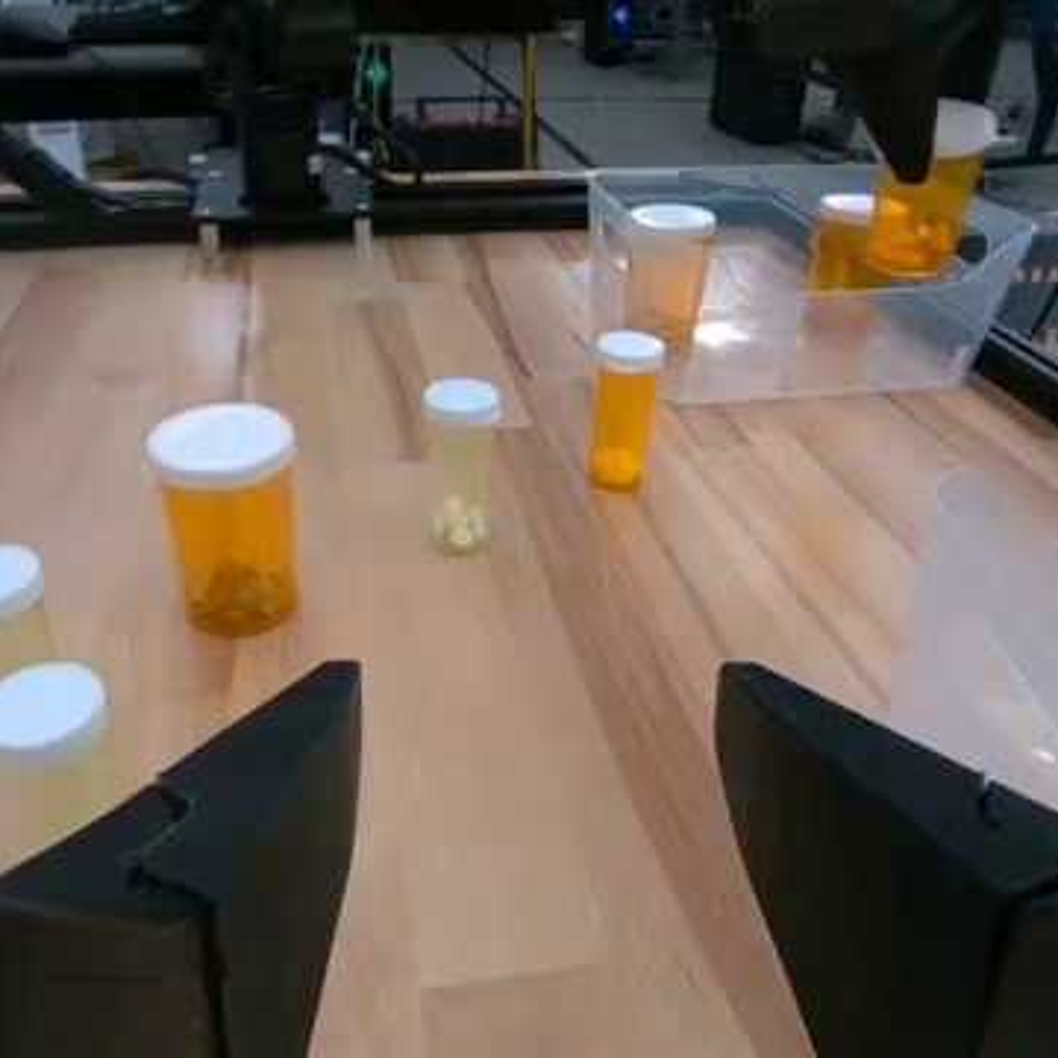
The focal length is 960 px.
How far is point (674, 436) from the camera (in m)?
0.451
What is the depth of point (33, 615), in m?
0.252
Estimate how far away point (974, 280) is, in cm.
46.4
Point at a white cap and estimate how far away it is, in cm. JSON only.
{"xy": [221, 445], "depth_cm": 29.9}
